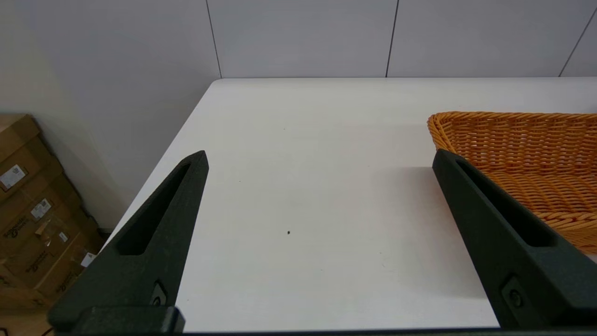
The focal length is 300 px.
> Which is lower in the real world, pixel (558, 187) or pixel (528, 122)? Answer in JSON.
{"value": "pixel (558, 187)"}
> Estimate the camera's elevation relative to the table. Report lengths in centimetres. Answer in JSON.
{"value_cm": 29.1}
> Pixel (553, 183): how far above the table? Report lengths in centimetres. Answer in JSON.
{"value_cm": 1.7}
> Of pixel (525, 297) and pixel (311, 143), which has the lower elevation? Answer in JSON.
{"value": "pixel (311, 143)"}
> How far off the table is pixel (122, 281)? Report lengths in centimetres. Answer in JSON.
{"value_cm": 23.0}
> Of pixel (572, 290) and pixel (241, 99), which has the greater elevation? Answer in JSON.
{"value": "pixel (572, 290)"}
